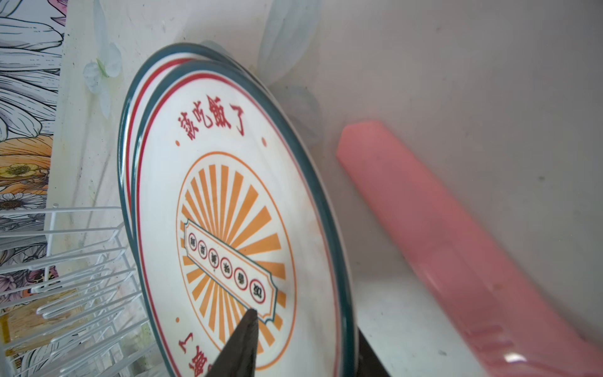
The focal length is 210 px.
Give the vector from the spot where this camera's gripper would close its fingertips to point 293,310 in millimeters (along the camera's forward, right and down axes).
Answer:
(6, 0, -1)

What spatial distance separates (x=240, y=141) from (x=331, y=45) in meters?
0.061

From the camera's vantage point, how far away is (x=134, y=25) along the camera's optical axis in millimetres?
190

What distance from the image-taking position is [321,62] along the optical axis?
0.339ft

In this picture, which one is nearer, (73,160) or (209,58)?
(209,58)

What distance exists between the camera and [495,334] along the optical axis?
0.073 metres

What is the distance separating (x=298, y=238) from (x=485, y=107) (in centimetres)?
8.2

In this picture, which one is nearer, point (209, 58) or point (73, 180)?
point (209, 58)

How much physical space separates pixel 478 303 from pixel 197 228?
15.1 cm

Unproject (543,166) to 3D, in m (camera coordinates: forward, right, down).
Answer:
(0.069, 0.081, -0.010)

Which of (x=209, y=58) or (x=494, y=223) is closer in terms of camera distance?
(x=494, y=223)

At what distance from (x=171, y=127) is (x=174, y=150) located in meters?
0.014

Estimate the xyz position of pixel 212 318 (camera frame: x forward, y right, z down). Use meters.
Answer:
(0.149, -0.059, 0.078)

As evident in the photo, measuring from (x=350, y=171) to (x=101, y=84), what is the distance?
1.044ft

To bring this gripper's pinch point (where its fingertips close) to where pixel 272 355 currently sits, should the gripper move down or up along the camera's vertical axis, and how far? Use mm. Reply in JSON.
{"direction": "down", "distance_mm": 26}

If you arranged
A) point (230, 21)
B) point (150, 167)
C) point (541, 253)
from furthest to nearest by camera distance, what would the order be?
point (150, 167), point (230, 21), point (541, 253)

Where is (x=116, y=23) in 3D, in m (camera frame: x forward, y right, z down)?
(0.207, -0.175, -0.162)

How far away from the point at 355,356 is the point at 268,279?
0.181ft

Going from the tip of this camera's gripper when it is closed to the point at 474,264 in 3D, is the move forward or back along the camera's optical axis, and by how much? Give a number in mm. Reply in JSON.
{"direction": "back", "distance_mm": 20}

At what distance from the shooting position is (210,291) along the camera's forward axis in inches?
5.78

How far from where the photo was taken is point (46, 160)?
49.4 cm

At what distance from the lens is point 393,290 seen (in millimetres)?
102

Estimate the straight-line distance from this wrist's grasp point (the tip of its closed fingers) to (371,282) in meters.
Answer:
0.043

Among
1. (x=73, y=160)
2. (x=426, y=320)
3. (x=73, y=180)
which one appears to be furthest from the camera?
(x=73, y=180)

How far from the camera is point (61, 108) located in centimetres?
35.4

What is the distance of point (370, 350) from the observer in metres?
0.068

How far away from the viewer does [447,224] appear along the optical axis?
0.255 ft
